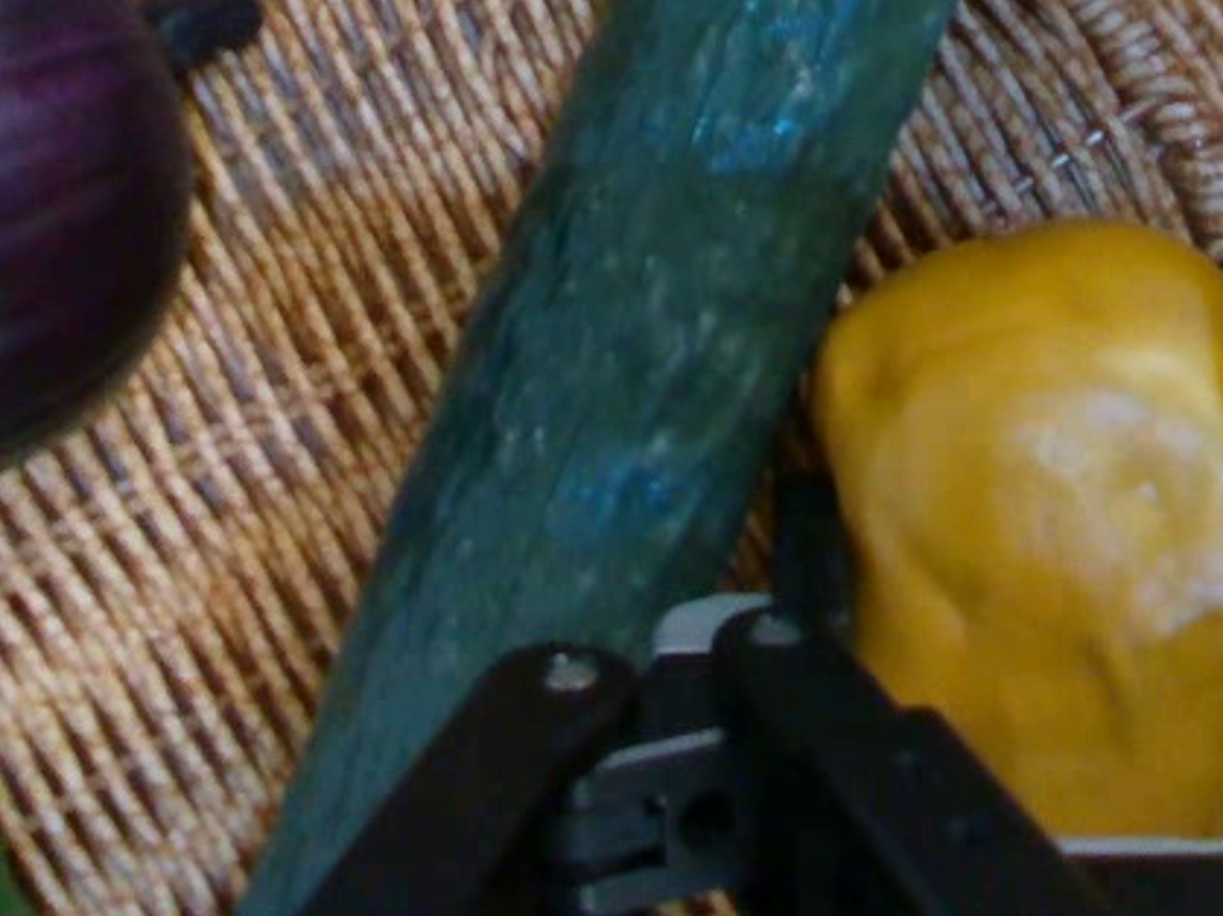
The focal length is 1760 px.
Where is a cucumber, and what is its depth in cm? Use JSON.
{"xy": [699, 199], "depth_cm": 19.7}
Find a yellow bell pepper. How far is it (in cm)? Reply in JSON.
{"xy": [1081, 506], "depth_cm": 17.3}
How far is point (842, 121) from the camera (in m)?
0.201
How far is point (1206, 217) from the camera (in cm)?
23.3
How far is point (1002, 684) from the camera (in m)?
0.176
